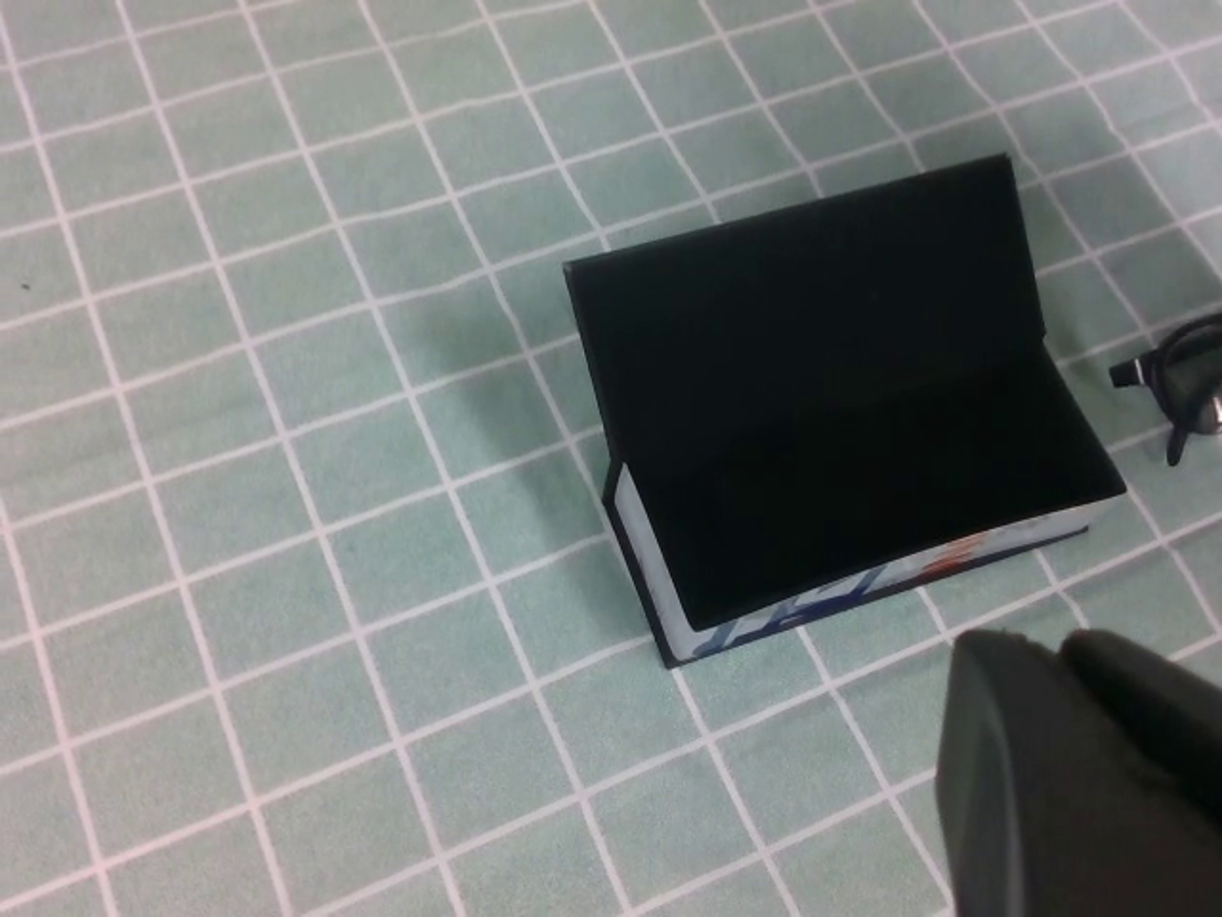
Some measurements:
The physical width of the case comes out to 160 millimetres.
